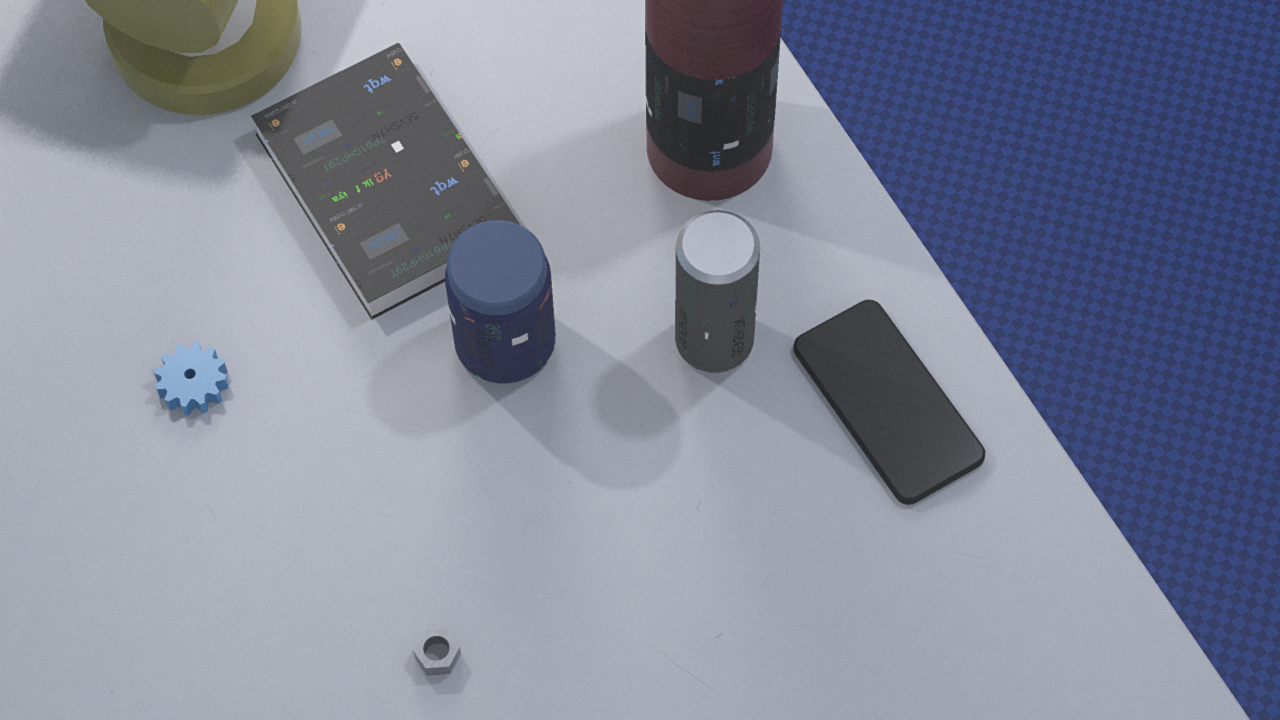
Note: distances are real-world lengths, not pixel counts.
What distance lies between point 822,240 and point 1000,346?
1.008 meters

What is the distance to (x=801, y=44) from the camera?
300.9 centimetres

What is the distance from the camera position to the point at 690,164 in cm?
184.2

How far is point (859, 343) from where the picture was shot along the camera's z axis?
1822 mm

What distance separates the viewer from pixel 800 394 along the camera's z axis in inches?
71.45

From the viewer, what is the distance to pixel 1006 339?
112.01 inches

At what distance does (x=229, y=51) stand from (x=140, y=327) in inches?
8.15

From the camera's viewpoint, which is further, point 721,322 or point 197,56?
point 197,56

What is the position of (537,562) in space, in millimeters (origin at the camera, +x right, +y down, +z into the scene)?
(-66, 131, 1762)

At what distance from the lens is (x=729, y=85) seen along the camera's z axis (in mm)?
1751

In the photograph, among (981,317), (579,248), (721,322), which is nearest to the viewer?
(721,322)

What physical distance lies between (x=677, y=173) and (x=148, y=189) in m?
0.367

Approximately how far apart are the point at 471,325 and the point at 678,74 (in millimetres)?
208

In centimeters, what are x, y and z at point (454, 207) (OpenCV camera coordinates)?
(-12.6, -10.3, 185.1)

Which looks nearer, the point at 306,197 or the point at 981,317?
the point at 306,197

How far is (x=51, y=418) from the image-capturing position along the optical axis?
1811 millimetres

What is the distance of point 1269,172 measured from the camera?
293.2cm
